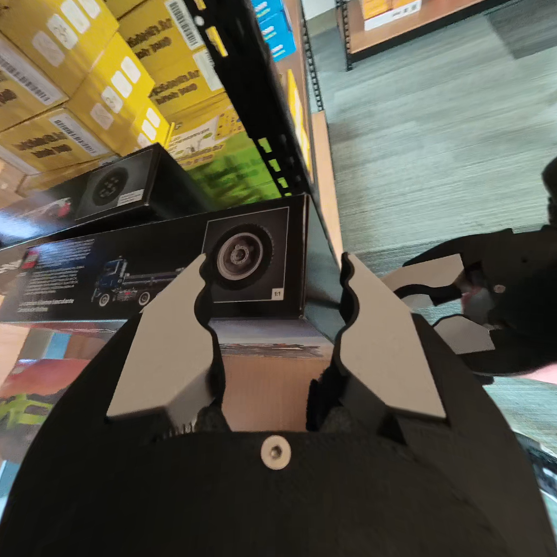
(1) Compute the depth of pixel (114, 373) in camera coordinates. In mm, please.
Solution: The camera is 68 mm from pixel (114, 373).
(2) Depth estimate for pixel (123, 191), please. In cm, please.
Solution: Looks like 22 cm.
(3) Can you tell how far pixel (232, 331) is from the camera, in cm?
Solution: The camera is 16 cm from pixel (232, 331).
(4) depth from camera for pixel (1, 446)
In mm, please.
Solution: Close to 354 mm.
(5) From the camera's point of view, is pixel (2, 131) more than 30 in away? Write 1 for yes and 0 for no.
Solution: 0
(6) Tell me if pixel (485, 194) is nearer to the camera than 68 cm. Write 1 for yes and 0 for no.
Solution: 0
